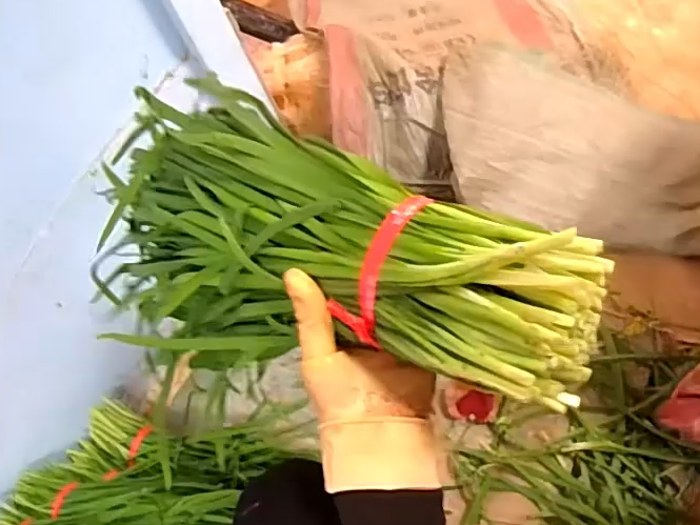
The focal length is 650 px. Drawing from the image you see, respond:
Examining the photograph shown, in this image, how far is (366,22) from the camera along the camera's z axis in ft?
4.18

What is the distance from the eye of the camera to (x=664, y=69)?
1.05 metres

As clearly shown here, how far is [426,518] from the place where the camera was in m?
0.38

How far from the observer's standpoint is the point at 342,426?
14.66 inches

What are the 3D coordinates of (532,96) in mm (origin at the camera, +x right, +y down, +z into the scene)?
(260, -252, 929)

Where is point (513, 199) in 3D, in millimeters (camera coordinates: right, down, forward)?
(234, -92, 922)

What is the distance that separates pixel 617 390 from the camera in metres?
0.74

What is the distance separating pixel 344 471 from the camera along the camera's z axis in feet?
1.21

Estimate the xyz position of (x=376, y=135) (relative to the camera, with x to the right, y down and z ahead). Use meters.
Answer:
(0.036, -0.197, 1.018)

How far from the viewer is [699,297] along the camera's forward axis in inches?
30.71

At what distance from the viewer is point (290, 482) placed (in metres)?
0.43

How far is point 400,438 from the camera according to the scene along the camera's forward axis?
14.50 inches
